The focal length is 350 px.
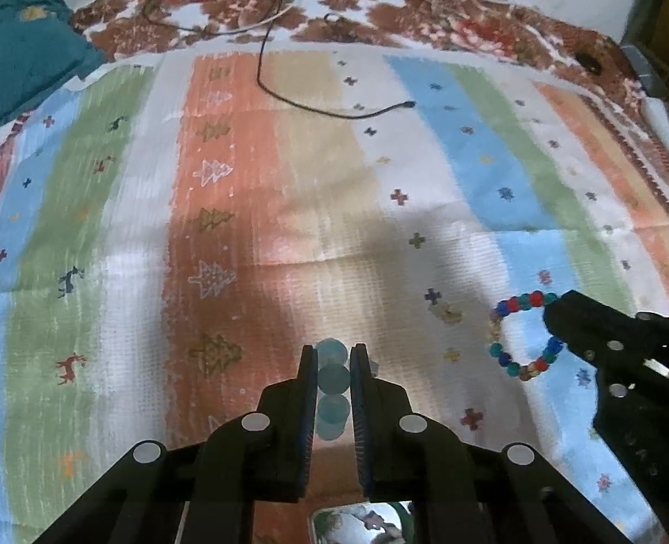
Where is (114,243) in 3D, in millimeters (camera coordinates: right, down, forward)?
(-206, -27, 281)

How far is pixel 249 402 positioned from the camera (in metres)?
0.24

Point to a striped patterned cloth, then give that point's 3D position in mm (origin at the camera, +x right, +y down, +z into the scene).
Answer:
[270,181], at (-65, -93, 346)

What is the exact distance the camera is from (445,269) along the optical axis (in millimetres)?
317

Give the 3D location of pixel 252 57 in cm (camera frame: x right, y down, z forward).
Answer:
(-12.7, -33.5, 46.6)

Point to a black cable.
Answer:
(326, 113)

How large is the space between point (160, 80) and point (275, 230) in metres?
0.34

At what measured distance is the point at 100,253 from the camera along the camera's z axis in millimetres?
275

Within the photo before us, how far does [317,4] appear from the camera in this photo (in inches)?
22.82

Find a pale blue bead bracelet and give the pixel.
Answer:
(332,381)

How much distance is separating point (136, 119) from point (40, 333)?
29.2cm

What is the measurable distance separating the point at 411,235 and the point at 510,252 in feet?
0.36

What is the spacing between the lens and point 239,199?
0.33 meters

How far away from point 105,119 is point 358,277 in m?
0.40

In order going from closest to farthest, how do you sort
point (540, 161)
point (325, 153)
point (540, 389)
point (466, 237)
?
point (540, 389)
point (466, 237)
point (325, 153)
point (540, 161)

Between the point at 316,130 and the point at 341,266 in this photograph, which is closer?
the point at 341,266

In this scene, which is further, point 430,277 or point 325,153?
point 325,153

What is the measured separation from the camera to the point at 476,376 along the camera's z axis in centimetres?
26.9

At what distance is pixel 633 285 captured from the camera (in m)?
0.34

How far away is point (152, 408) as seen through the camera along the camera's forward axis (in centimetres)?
22.1
